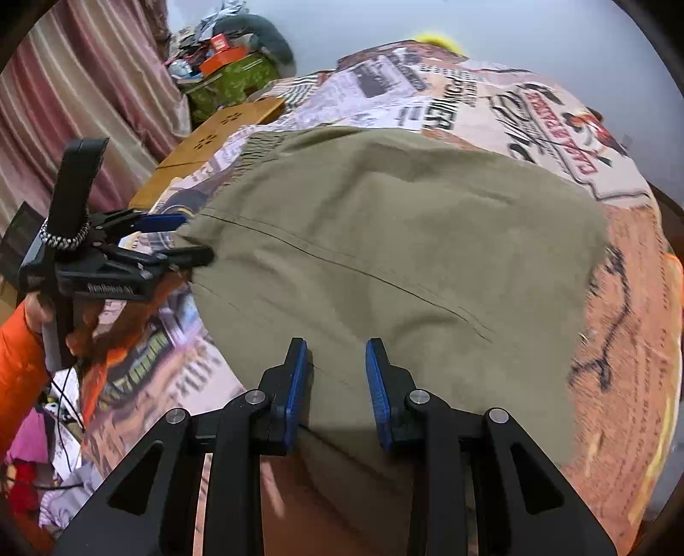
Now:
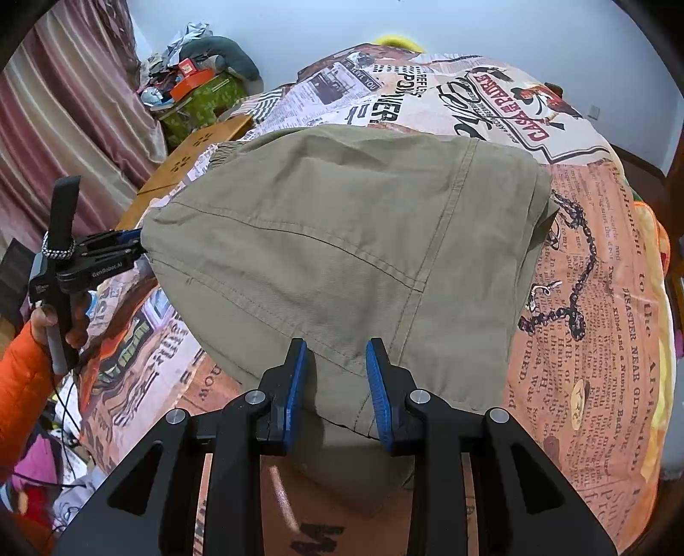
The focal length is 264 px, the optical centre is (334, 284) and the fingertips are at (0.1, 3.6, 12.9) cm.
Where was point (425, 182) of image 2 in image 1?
[496, 209]
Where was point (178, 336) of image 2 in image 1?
[207, 364]
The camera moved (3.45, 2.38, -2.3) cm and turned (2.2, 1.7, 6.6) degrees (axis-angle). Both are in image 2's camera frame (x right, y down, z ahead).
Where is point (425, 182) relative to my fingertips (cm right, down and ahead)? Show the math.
Match in image 1: (496, 209)
Lens distortion: too large to triangulate
Estimated depth ≈ 16.2 cm
Right of the camera ≈ 6.2 cm
Down from the camera ≈ -6.9 cm
Offset = (right, down, depth) - fingertips = (6.2, -6.9, 16.2) - (0.1, 3.6, 12.9) = (6.1, -10.5, 3.3) cm
Is that point where the fingertips would close? no
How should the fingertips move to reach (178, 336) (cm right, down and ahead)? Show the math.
Match in image 1: (207, 364)
Lens distortion: large, but it has little effect on this depth
Corrected for the turn = (207, 364) rotated by (-2.2, -1.7, -6.6) degrees = (206, 391)
Shift in y = 391 - 336 = 55 px
Pixels from centre = 391 - 284 = 107 px
Depth = (focal length × move down - pixels from centre × move ahead) / shift = (264 × 2.38 - 107 × (-2.3)) / 55 = (628.32 - (-246.1)) / 55 = 874.42 / 55 = 15.9 cm
Right of the camera ≈ -11.0 cm
Down from the camera ≈ 3.7 cm
Offset = (right, down, depth) - fingertips = (-11.0, 3.7, 15.9) - (0.1, 3.6, 12.9) = (-11.1, 0.1, 3.0) cm
Is that point where the fingertips would close? no
